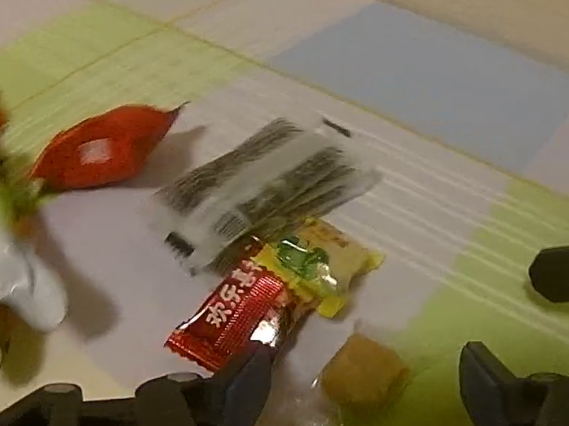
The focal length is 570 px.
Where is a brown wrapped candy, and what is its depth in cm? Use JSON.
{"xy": [364, 380], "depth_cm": 16.4}
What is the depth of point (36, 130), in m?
0.24
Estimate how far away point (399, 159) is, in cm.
25.3
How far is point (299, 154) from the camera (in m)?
0.21
